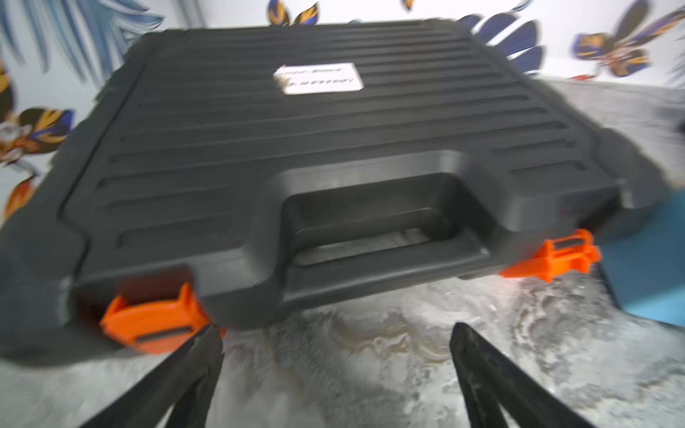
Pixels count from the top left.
The left-right offset of the black tool case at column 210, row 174 with respect to the end effector is 2.6 inches left.
To point right at the black tool case, the image-frame shift for the gripper is up.
In the gripper's forward direction, the gap from the tips to the black tool case measures 2.2 inches.
